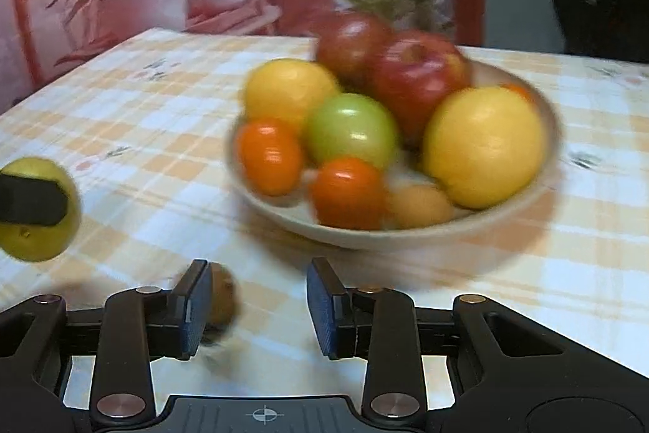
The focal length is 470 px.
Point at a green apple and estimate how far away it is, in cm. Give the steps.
Location: (351, 125)
Edges: (306, 126), (397, 134)
Apparent size = √((397 - 306)² + (134 - 126)²) = 91 px
Real size ≈ 4.7 cm
Distance = focal length · real size / apparent size = 470 · 4.7 / 91 = 24.3 cm
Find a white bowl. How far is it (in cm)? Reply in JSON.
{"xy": [355, 240], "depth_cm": 18.7}
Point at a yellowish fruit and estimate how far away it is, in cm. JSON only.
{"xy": [486, 138], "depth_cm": 18.5}
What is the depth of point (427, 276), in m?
0.189
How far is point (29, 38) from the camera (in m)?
0.634
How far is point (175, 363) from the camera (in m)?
0.179
